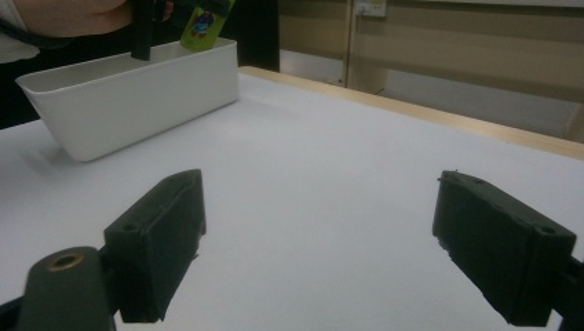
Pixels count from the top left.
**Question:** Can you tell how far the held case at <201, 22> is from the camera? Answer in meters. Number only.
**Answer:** 0.440

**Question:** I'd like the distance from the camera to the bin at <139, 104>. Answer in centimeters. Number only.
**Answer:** 38.2

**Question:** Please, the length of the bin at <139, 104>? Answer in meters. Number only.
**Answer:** 0.261

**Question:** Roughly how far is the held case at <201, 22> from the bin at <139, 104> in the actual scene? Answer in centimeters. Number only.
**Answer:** 15.8

